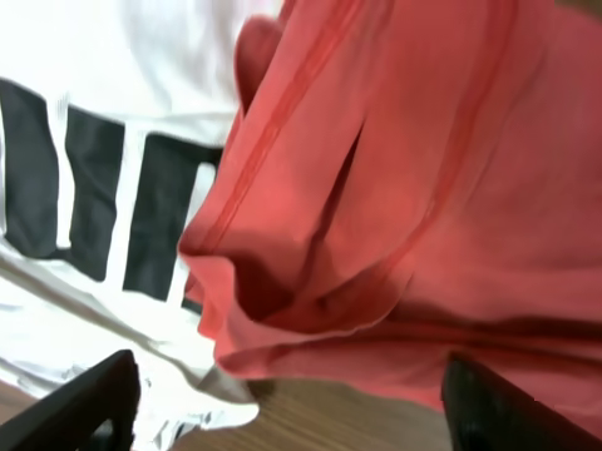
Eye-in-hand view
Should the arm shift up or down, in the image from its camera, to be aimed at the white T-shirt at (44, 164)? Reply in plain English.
Shift up.
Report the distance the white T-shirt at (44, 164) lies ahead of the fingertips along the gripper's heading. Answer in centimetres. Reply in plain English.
Still 8.6 centimetres.
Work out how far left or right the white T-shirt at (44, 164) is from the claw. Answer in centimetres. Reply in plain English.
10.0 centimetres left, more or less.
